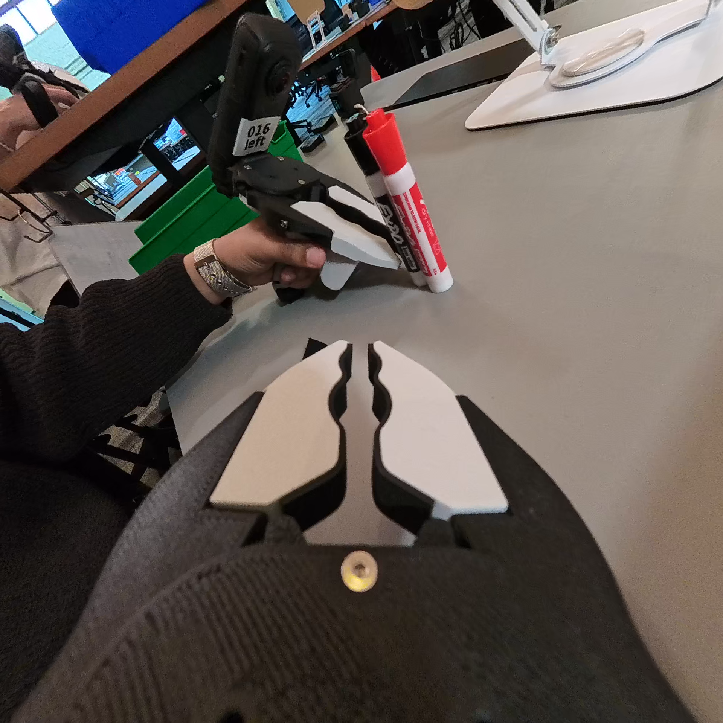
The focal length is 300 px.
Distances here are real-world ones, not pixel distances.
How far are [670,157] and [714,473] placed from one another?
21.2 cm

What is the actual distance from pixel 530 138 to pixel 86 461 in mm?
573

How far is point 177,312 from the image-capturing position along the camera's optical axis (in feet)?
1.003

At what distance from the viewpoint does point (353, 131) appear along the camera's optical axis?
6.78 inches

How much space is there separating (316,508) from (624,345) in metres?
0.169

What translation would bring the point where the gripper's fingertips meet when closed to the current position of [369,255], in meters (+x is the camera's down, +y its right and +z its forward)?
(-0.074, 0.007, 0.086)

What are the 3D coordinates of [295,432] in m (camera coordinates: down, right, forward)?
(0.019, -0.018, 0.082)

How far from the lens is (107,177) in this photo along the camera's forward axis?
138.49 inches

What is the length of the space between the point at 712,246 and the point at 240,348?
0.366 m

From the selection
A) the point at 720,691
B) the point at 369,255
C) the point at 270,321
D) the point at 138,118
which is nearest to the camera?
the point at 720,691

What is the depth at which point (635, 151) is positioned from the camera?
0.219 metres

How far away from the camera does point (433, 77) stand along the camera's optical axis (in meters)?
0.547

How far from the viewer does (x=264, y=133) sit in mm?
241

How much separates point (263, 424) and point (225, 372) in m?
0.265

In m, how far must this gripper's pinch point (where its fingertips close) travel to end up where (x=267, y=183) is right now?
0.172

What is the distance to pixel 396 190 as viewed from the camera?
0.582 feet

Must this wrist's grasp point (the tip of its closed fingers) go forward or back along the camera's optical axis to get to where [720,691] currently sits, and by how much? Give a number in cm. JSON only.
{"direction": "back", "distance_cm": 5.8}

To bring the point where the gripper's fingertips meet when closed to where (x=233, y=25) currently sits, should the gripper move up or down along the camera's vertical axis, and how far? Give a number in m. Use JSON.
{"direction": "up", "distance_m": 0.696}

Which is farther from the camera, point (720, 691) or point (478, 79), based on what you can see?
point (478, 79)

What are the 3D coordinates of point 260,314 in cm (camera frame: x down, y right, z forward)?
(-5.6, -11.9, 35.8)

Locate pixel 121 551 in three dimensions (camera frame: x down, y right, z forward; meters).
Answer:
(0.035, -0.044, 0.056)

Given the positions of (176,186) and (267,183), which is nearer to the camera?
(267,183)

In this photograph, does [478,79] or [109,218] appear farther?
[109,218]

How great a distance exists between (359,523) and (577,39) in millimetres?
548

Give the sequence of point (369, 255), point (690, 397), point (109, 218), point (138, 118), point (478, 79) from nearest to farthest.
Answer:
point (690, 397)
point (369, 255)
point (478, 79)
point (138, 118)
point (109, 218)

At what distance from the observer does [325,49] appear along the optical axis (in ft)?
6.715

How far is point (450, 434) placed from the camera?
0.271ft
